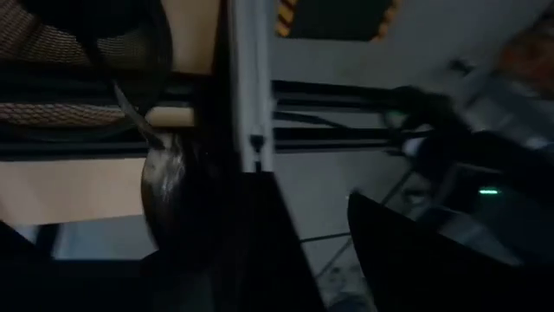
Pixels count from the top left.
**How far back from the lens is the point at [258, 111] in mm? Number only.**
166

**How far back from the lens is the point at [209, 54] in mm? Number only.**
217

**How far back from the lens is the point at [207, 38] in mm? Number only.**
209

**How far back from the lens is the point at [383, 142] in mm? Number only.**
328

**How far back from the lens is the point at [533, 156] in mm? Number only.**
246

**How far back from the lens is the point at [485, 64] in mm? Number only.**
1485

